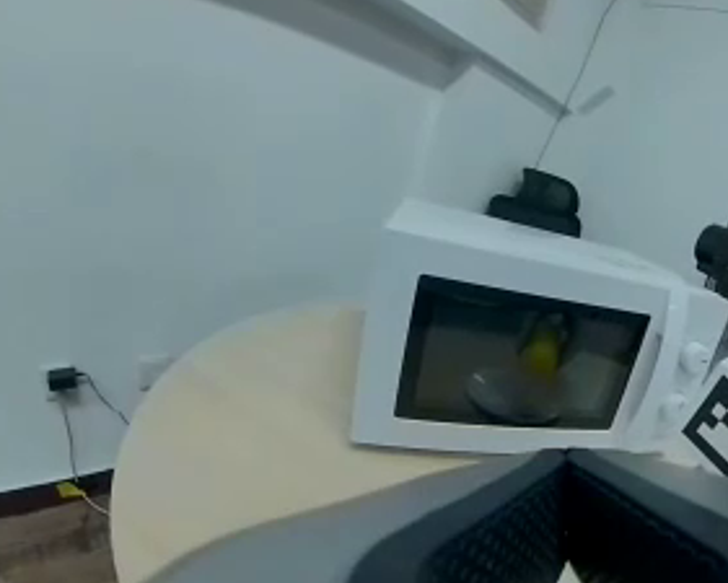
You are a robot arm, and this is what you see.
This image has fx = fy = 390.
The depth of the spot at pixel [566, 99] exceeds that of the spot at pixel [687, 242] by 33 centimeters.
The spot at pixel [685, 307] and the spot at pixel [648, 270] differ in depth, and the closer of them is the spot at pixel [685, 307].
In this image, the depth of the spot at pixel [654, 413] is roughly 39 centimeters.
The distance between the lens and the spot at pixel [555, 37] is 129 centimeters.
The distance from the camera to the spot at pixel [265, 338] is 68 centimeters.
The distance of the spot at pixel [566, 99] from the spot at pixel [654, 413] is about 159 centimeters.
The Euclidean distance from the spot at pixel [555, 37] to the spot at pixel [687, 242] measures 104 centimeters.
